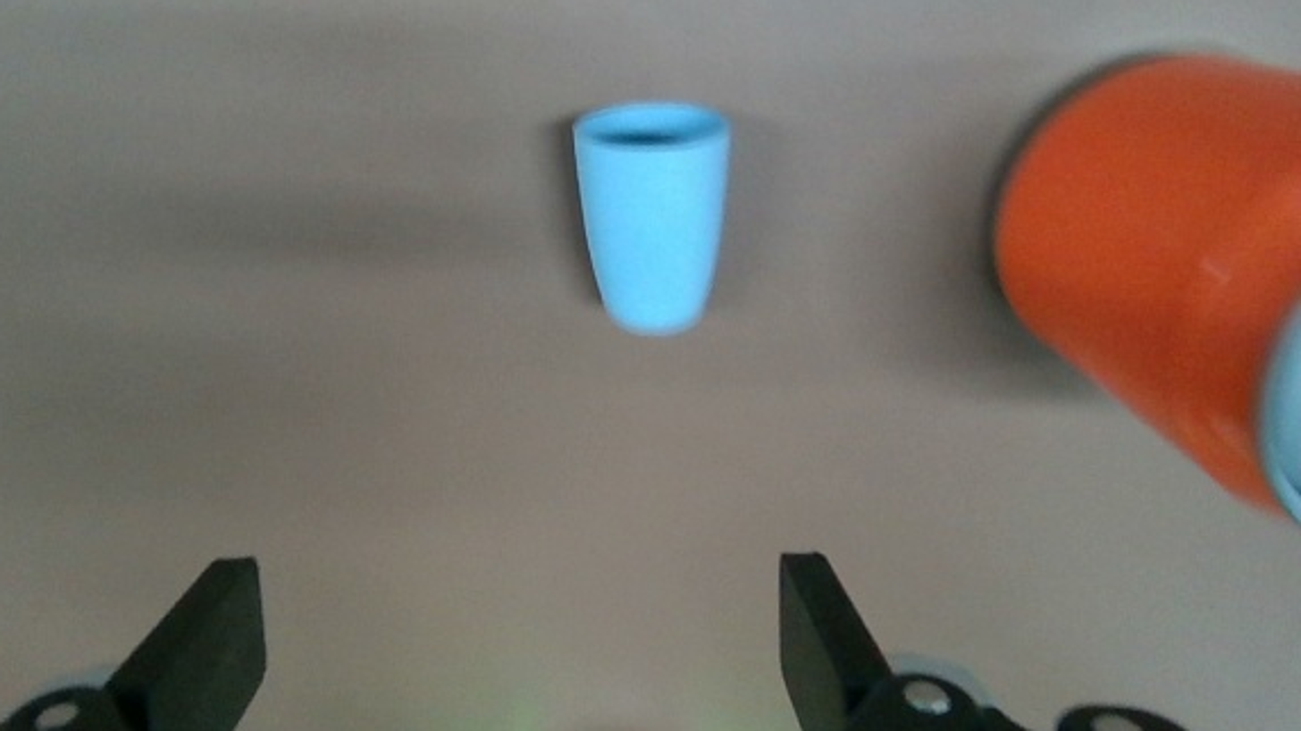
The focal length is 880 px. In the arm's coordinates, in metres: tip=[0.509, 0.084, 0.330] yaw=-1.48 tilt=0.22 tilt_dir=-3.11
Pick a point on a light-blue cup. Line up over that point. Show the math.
Light-blue cup: at (652, 160)
Spot straight below the gripper: (561, 157)
Error right in the image ≈ 0.045 m
Error up in the image ≈ 0.015 m
Image right, in the arm's axes = (cos(yaw), sin(yaw)) = (cos(-1.48), sin(-1.48)) = (0.091, -0.996)
Image up, in the arm's axes = (-sin(yaw), cos(yaw)) = (0.996, 0.091)
Move = error right × image right + error up × image up = 0.045 × (0.091, -0.996) + 0.015 × (0.996, 0.091) = (0.019, -0.043) m
Target = tip + move = (0.509, 0.084) + (0.019, -0.043) = (0.528, 0.041) m
Length of the move = √(0.019² + (-0.043)²) = 0.047 m
Lined up already (within 0.02 m)? 0.047 ≥ 0.02, so no
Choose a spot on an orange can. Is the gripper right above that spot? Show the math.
Orange can: at (1147, 212)
Spot straight below the gripper: (561, 157)
Error right in the image ≈ 0.256 m
Error up in the image ≈ -0.001 m
Image right, in the arm's axes = (cos(yaw), sin(yaw)) = (cos(-1.48), sin(-1.48)) = (0.091, -0.996)
Image up, in the arm's axes = (-sin(yaw), cos(yaw)) = (0.996, 0.091)
Move = error right × image right + error up × image up = 0.256 × (0.091, -0.996) + (-0.001) × (0.996, 0.091) = (0.022, -0.255) m
Target = tip + move = (0.509, 0.084) + (0.022, -0.255) = (0.531, -0.171) m
Length of the move = √(0.022² + (-0.255)²) = 0.256 m
Lined up (within 0.02 m)? 0.256 ≥ 0.02, so no
